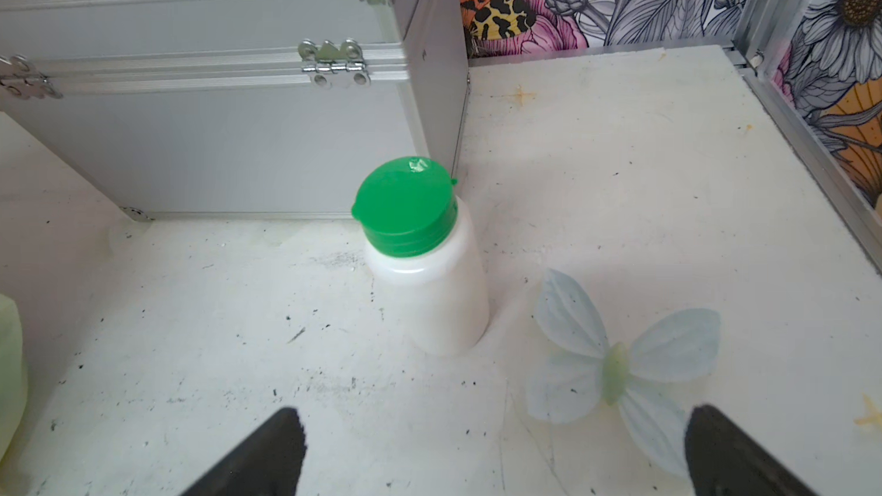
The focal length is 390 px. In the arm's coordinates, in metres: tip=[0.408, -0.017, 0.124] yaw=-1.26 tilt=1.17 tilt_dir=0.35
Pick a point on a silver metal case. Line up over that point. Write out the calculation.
Silver metal case: pixel (227, 56)
Spot straight below the gripper: (513, 492)
Gap right in the picture ≈ -0.130 m
Gap up in the picture ≈ 0.157 m
Picture right, in the arm's axes = (cos(yaw), sin(yaw)) = (cos(-1.26), sin(-1.26)) = (0.306, -0.952)
Picture up, in the arm's axes = (-sin(yaw), cos(yaw)) = (0.952, 0.306)
Move = gap right × picture right + gap up × picture up = -0.130 × (0.306, -0.952) + 0.157 × (0.952, 0.306) = (0.110, 0.172) m
New position = tip + move = (0.408, -0.017) + (0.110, 0.172) = (0.518, 0.155) m
Distance to move = √(0.110² + 0.172²) = 0.204 m
Lined up before the move (within 0.02 m)? 0.204 ≥ 0.02, so no
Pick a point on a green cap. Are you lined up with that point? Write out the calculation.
Green cap: pixel (406, 209)
Spot straight below the gripper: (513, 492)
Gap right in the picture ≈ -0.033 m
Gap up in the picture ≈ 0.076 m
Picture right, in the arm's axes = (cos(yaw), sin(yaw)) = (cos(-1.26), sin(-1.26)) = (0.306, -0.952)
Picture up, in the arm's axes = (-sin(yaw), cos(yaw)) = (0.952, 0.306)
Move = gap right × picture right + gap up × picture up = -0.033 × (0.306, -0.952) + 0.076 × (0.952, 0.306) = (0.062, 0.055) m
New position = tip + move = (0.408, -0.017) + (0.062, 0.055) = (0.470, 0.038) m
Distance to move = √(0.062² + 0.055²) = 0.083 m
Lined up (within 0.02 m)? 0.083 ≥ 0.02, so no
